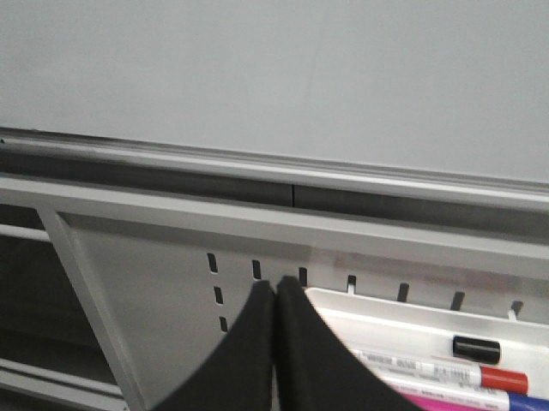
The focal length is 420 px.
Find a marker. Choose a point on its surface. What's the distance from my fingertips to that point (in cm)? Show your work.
Where the fingertips would meet: at (280, 310), depth ≈ 11.7 cm
Marker: at (441, 370), depth ≈ 30.8 cm
Forward = object depth - fingertip depth = 30.8 - 11.7 = 19.1 cm
Right of the fingertips ≈ 11.8 cm
Down from the fingertips ≈ 9.5 cm
Distance = √(forward² + right² + down²) = √(19.1² + 11.8² + 9.5²) = 24.4 cm
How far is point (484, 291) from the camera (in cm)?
31.6
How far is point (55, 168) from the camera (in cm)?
34.2
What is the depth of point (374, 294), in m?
0.348
